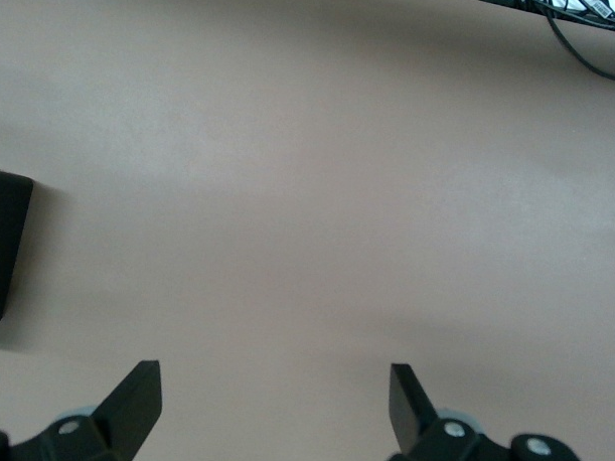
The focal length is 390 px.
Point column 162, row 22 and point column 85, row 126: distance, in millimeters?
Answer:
about 190 millimeters
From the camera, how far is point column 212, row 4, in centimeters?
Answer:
about 56.7 centimeters
